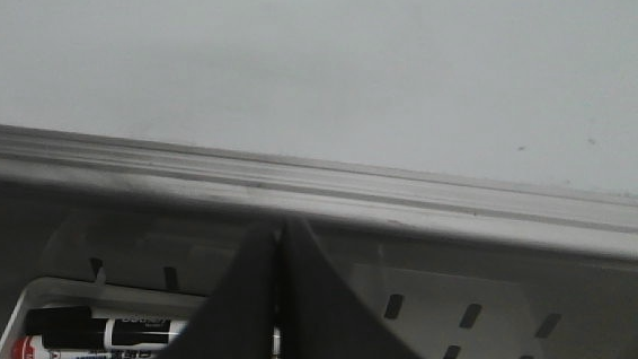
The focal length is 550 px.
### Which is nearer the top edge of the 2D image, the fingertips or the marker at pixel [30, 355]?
the fingertips

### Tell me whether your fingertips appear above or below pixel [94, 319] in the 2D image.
above

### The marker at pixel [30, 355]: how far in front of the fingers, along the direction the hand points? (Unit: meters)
0.125

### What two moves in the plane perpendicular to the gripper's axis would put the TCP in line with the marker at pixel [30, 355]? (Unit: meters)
left 0.127, down 0.144

